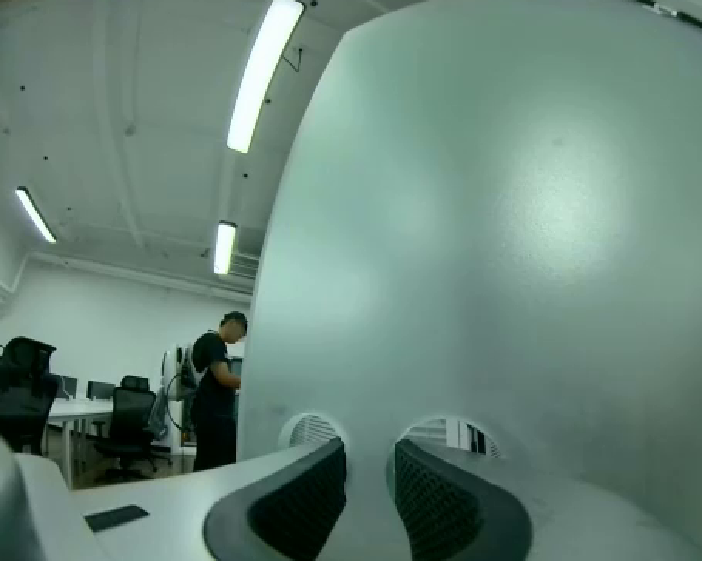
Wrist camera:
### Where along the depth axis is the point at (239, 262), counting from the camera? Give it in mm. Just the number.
4015

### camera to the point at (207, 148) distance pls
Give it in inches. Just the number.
97.9

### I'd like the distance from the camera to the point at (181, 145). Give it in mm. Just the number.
2386

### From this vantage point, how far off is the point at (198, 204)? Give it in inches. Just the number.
126.7

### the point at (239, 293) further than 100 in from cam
yep

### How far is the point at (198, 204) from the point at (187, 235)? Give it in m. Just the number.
0.855

